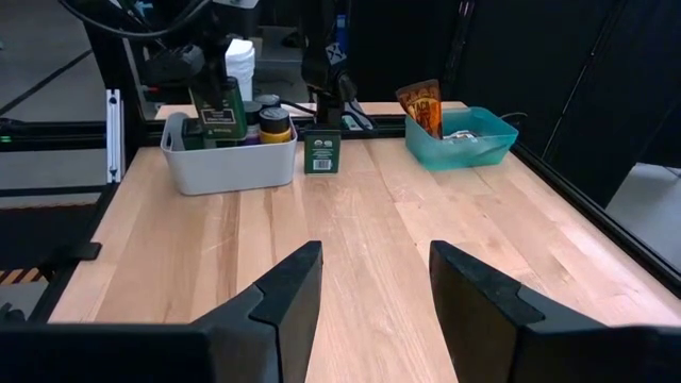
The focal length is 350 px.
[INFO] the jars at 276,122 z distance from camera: 0.502 meters
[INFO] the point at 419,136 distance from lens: 0.632 meters
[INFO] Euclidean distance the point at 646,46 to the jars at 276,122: 1.554 meters
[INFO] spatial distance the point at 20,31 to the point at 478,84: 4.777 meters
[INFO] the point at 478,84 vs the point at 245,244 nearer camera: the point at 245,244
